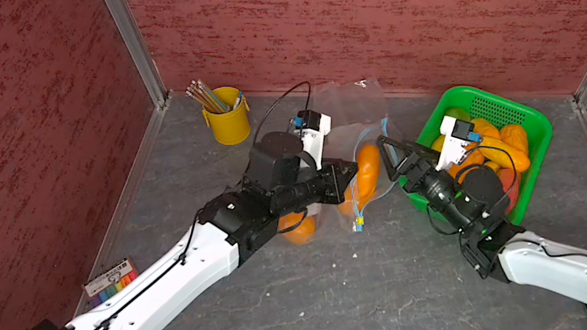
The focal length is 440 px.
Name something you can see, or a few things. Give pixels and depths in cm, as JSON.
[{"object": "sticks in yellow cup", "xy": [196, 89], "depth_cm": 99.8}]
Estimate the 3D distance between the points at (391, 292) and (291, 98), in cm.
60.7
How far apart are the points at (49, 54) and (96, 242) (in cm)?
42.0
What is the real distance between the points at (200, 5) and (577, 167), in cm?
99.0
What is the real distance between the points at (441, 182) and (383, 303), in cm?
31.2
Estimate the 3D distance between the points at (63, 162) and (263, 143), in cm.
52.4
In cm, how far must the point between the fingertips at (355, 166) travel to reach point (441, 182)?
14.9
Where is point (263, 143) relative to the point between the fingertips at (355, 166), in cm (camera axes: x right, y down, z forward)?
-12.2, -4.3, -18.3
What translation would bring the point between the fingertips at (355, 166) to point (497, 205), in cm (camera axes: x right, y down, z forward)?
19.7, 4.4, -14.9
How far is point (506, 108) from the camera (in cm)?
109.7
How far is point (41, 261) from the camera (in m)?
0.80
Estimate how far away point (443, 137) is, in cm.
72.5
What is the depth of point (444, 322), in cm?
85.3
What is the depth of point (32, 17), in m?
0.78
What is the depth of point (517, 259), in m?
0.61
